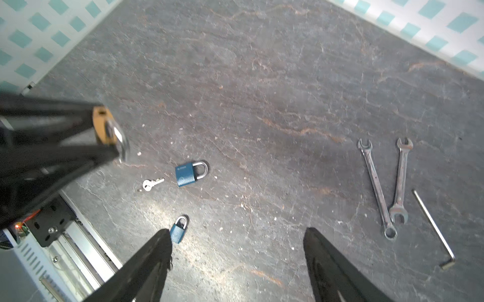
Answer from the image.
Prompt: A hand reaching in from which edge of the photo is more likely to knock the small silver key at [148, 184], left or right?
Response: left

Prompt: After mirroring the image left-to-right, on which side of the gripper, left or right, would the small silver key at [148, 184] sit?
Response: right

